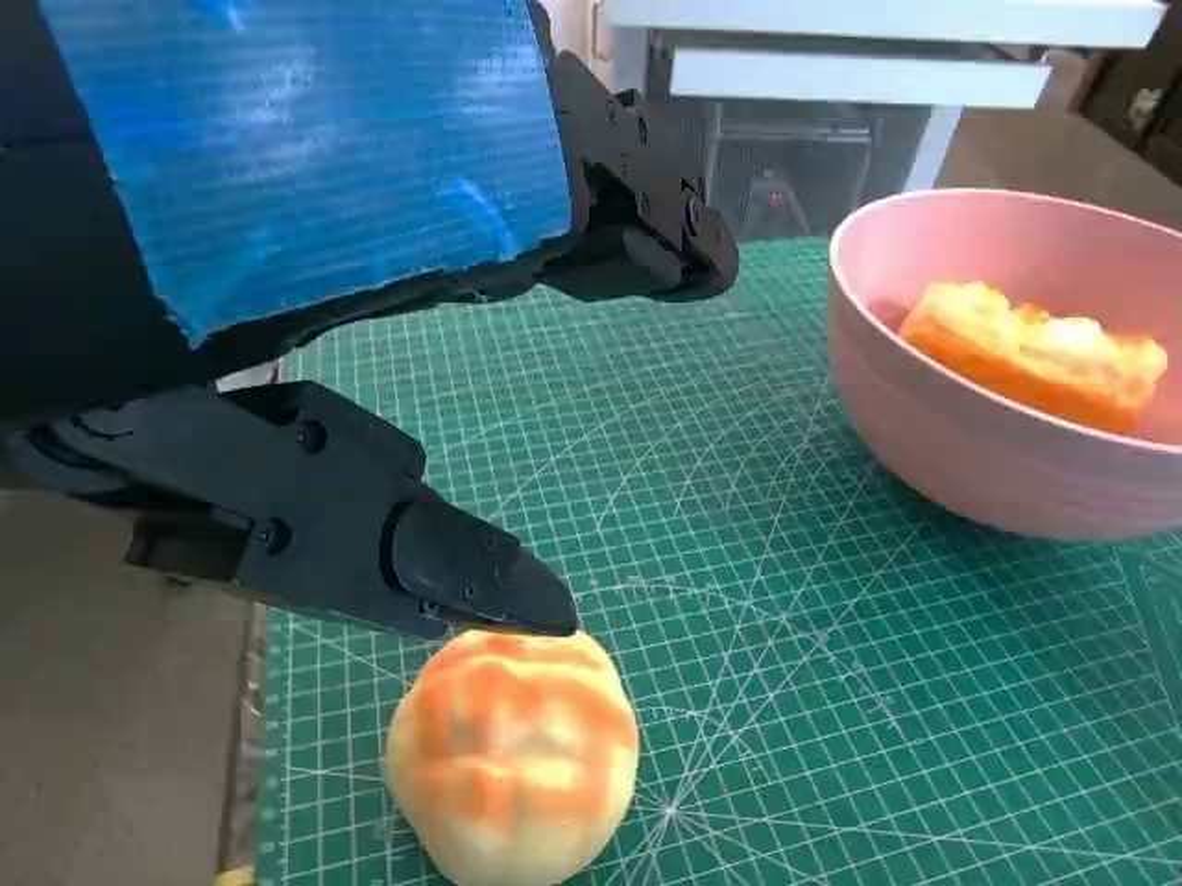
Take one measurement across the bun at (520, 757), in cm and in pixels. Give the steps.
Actual span ≈ 6.9 cm
Opposite edges: (385, 757), (638, 757)
Span in the image = 638 − 385 = 253 px
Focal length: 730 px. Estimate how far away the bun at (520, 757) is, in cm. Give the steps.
Depth = focal length × actual span ÷ span in the image = 730 × 6.9 ÷ 253 = 19.9 cm
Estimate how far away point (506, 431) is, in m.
0.350
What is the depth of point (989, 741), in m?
0.248
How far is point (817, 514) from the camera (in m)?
0.321
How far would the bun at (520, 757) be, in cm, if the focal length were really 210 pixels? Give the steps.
Depth = focal length × actual span ÷ span in the image = 210 × 6.9 ÷ 253 = 5.7 cm
